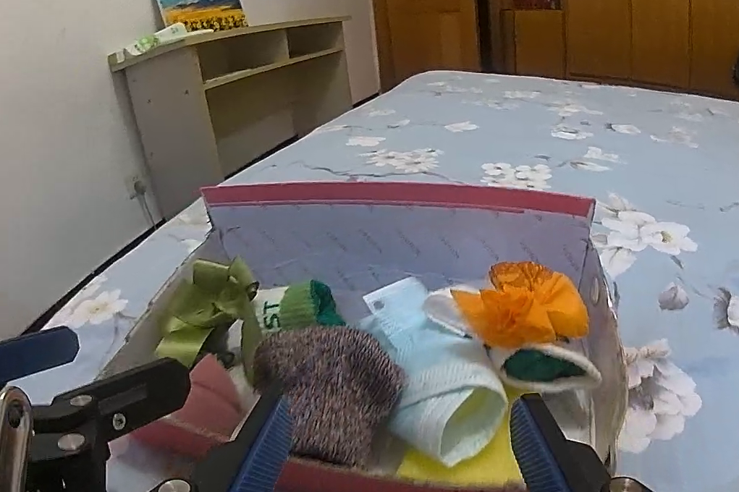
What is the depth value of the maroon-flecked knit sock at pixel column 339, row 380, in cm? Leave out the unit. 19.7
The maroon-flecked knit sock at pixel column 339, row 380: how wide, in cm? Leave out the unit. 6.8
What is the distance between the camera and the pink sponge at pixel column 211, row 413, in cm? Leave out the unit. 21.0
